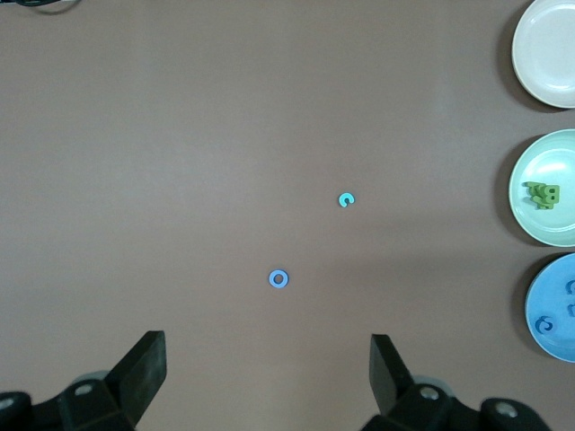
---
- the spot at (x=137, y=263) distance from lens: 62.9 centimetres.
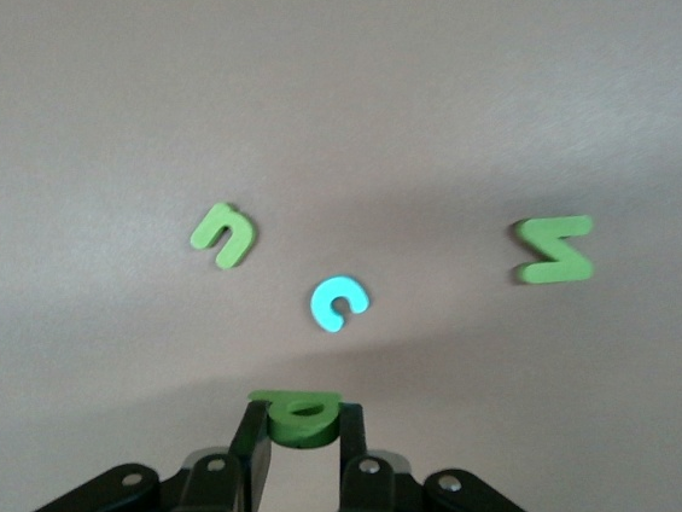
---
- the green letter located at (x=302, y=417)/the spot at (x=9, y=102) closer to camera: The green letter located at (x=302, y=417).
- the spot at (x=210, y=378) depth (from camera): 22.0 centimetres.
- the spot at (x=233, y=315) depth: 21.8 centimetres.
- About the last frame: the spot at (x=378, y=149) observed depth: 21.5 centimetres.
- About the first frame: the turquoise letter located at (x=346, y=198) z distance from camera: 61.3 centimetres.
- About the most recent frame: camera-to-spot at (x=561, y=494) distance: 22.9 centimetres.
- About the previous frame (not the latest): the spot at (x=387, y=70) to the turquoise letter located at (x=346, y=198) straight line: 23.2 centimetres.
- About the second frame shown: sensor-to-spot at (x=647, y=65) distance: 21.6 centimetres.
